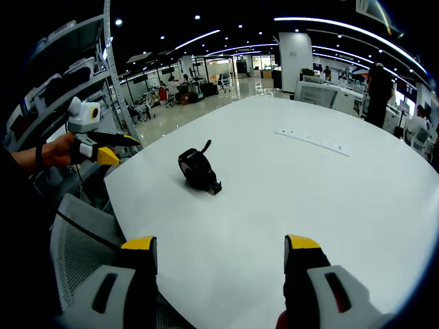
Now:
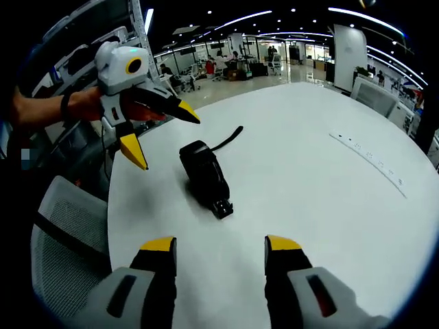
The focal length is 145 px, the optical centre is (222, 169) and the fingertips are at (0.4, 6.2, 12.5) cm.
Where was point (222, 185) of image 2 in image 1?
[211, 172]
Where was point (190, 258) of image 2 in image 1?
[198, 232]
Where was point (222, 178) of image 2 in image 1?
[211, 170]
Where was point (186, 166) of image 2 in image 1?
[183, 168]
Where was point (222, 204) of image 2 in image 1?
[213, 185]
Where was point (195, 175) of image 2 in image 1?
[191, 172]
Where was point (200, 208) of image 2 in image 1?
[198, 192]
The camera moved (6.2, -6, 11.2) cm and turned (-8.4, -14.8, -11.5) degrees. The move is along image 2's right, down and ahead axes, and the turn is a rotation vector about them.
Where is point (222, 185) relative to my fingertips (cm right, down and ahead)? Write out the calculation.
Match in image 1: (211, 172)
Lens distortion: small
Without the rotation = (211, 172) rotated by (8.4, 14.8, 11.5) degrees = (250, 152)
Disparity in y = 152 − 185 = -33 px
Pixels from centre = 152 − 169 = -17 px
Depth = (focal length × move down − pixels from centre × move ahead) / disparity = (145 × (-6) − (-17) × 11.2) / (-33) = (-870 − (-190.4)) / (-33) = -679.6 / (-33) = 20.6 cm
Right of the camera = (x − centre x) × depth / focal length = (222 − 222) × 20.6 / 145 = 0.0 cm
Down from the camera = (y − centre y) × depth / focal length = (185 − 169) × 20.6 / 145 = 2.3 cm
Offset = (right, down, depth) − fingertips = (0.0, 2.3, 20.6) − (0.4, 6.2, 12.5) = (-0.4, -3.9, 8.1) cm
Would closing now pinch that exact spot? no
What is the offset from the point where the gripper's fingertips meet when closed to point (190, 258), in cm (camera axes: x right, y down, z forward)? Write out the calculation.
Match in image 1: (198, 232)
Lens distortion: too large to triangulate
Depth ≈ 16.9 cm
Right of the camera ≈ -4.4 cm
Down from the camera ≈ 12.1 cm
Offset = (right, down, depth) − fingertips = (-4.4, 12.1, 16.9) − (0.4, 6.2, 12.5) = (-4.8, 5.9, 4.4) cm
Would closing now pinch that exact spot? no
